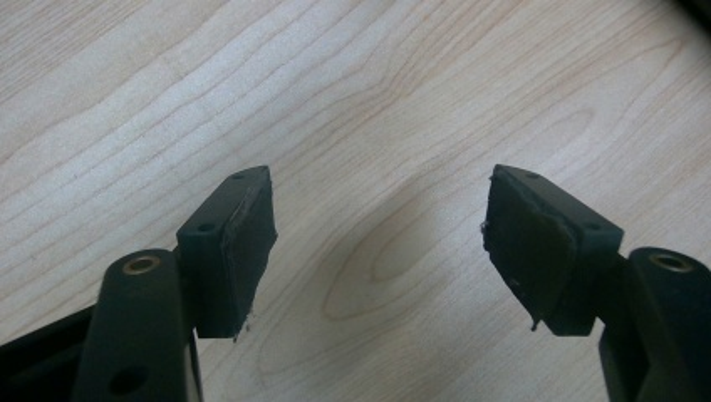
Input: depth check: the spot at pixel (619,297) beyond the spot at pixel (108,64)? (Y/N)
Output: N
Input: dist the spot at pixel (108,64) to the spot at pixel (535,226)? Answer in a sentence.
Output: A straight line from the spot at pixel (108,64) to the spot at pixel (535,226) would be 15.2 cm long.
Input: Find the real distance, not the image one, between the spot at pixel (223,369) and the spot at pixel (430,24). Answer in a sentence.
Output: In the real scene, the spot at pixel (223,369) and the spot at pixel (430,24) are separated by 14.8 cm, point to point.
